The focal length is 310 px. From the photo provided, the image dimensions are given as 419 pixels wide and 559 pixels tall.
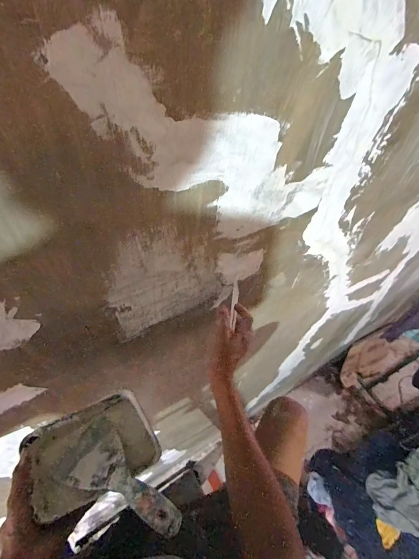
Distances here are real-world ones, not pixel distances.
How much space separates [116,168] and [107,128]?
3.9cm

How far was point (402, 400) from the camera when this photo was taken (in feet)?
7.567

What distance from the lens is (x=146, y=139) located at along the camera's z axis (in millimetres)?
278

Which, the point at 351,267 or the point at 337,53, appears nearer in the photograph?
the point at 337,53

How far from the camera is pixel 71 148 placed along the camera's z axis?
0.830 feet

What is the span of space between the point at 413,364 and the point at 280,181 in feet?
7.894

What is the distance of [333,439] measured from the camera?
2305 millimetres

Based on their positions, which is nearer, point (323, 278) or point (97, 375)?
point (97, 375)

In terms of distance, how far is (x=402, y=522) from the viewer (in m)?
1.271

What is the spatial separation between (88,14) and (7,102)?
0.260ft

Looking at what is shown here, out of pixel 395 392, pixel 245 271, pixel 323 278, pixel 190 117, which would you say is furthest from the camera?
pixel 395 392

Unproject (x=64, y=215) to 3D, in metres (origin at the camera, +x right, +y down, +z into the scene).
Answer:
(-0.141, -0.062, 0.298)

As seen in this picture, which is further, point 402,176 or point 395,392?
point 395,392

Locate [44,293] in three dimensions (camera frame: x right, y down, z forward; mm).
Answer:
(-198, 17, 370)

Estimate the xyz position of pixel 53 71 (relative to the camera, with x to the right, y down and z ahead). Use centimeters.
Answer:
(-10.6, -14.1, 20.9)

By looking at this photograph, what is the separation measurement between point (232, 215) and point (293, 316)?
627 millimetres

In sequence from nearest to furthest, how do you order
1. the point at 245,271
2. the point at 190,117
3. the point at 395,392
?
the point at 190,117, the point at 245,271, the point at 395,392

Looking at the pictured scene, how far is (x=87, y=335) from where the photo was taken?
0.475 m

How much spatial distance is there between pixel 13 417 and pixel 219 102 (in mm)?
614

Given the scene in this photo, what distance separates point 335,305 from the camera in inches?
44.32

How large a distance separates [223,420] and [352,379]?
2302 mm

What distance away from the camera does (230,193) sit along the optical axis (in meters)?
0.389

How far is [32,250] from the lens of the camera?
31.3 centimetres
